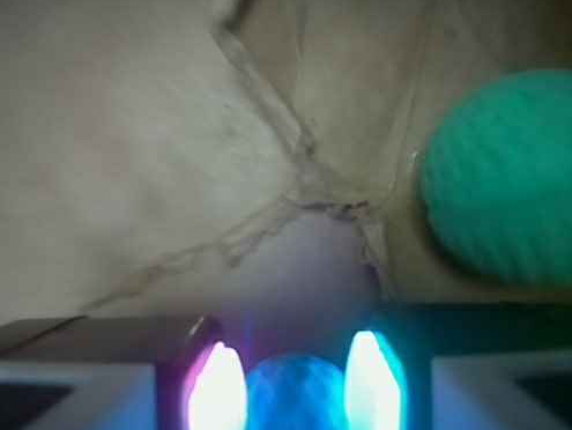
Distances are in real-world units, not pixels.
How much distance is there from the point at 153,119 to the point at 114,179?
1.6cm

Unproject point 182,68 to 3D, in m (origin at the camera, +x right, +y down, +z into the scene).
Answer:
(-0.023, -0.033, 0.084)

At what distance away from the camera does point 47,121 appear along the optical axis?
0.269 ft

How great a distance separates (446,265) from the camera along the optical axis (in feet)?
0.280

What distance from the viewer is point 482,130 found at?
64 mm

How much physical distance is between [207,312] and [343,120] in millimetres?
52

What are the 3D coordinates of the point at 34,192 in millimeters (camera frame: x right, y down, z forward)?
(-57, -5, 83)

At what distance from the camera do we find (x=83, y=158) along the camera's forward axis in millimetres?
83

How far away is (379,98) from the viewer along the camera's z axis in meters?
0.083

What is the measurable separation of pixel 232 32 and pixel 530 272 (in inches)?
2.65

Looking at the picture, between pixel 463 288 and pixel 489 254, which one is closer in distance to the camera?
pixel 489 254

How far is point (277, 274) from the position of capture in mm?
86

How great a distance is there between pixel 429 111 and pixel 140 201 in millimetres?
68

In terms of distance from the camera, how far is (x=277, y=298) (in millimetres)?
86

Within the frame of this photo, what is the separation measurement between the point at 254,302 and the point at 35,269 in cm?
5.0

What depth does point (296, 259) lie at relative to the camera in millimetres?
86

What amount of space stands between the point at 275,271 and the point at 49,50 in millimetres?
71

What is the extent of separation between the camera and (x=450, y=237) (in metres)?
0.074

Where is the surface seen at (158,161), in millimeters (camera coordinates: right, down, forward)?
(-28, -12, 84)

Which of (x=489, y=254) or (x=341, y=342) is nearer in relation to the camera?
(x=489, y=254)
